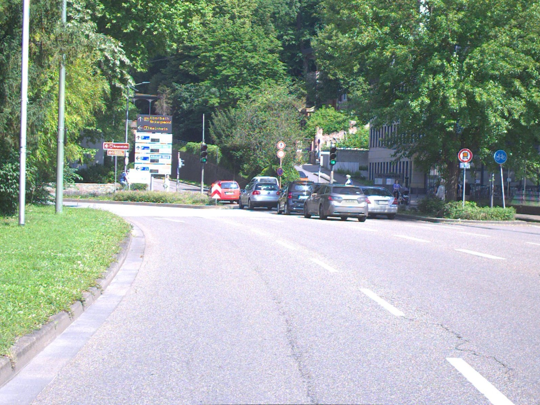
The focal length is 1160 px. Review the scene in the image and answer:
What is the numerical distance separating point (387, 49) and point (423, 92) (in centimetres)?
372

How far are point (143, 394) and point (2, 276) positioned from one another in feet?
22.8

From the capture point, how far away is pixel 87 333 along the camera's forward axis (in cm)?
1114

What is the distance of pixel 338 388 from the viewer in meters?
8.41

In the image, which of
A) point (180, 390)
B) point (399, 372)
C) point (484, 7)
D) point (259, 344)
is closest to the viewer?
point (180, 390)

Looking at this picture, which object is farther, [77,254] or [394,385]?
[77,254]

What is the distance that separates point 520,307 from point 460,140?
123 ft

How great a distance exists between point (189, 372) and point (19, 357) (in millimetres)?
1321

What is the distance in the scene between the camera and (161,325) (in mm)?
11768

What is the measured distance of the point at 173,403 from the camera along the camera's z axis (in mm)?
7859

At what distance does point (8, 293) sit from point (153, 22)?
69.1 m

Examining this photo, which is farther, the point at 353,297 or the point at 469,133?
the point at 469,133

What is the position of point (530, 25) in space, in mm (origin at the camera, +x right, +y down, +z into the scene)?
(11588, -7854, 51340)

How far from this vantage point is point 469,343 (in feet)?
35.1

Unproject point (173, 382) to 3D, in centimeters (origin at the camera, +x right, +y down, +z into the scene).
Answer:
(-72, 134, 871)

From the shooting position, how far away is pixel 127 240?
23.7m

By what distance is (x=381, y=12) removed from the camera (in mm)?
50499

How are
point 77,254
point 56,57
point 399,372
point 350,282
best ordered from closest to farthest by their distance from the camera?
point 399,372, point 350,282, point 77,254, point 56,57

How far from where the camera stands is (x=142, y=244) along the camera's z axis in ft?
82.6

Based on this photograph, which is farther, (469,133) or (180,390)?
(469,133)

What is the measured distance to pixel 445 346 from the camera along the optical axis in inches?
416

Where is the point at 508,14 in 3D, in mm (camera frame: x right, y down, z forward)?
(10252, -8039, 49605)

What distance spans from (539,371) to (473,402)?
148cm
